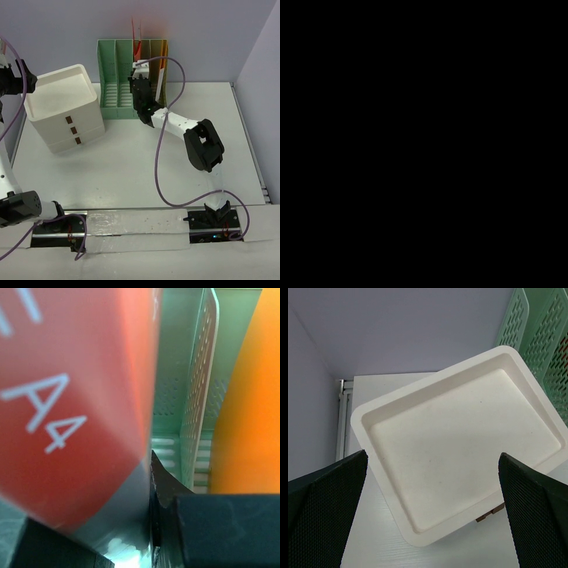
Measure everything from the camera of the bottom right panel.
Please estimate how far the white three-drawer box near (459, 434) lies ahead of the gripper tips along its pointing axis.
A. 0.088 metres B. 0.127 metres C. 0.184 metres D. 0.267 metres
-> B
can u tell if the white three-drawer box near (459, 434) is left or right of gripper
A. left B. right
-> B
